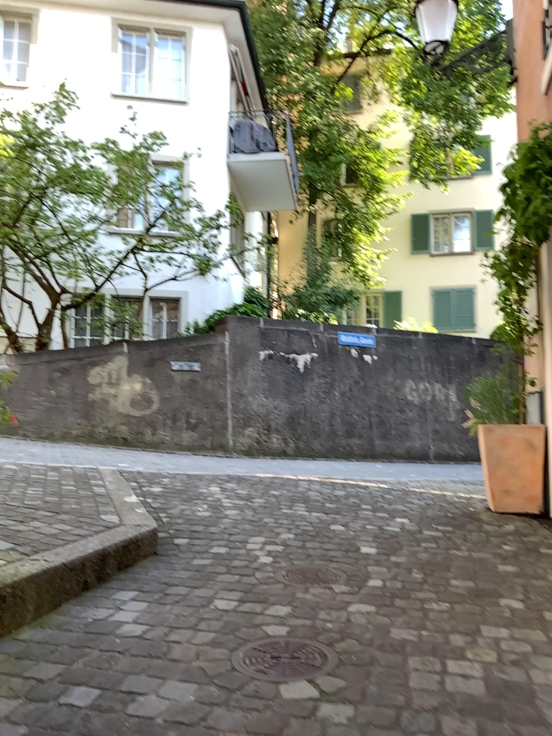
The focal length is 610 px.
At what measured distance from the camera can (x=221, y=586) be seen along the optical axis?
7.79 feet

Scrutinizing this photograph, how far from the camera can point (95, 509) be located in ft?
10.1

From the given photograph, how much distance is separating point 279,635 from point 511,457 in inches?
116

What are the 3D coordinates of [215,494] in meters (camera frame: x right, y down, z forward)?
(-0.43, 0.90, 4.28)

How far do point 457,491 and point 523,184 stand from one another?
94.0 inches

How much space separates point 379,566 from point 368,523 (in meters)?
0.86

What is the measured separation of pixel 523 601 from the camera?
225 cm

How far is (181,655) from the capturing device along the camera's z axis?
5.77 feet

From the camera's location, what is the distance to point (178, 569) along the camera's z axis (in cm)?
259

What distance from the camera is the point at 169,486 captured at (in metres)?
4.48

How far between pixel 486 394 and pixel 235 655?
341 centimetres

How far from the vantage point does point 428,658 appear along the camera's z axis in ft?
5.70

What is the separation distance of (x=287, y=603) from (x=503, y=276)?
3.28m

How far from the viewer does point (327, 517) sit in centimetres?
365

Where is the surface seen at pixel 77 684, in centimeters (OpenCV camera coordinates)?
(-52, 83, 159)

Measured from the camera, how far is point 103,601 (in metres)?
2.22

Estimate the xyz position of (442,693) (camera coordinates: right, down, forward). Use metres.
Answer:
(0.42, 0.82, 1.53)
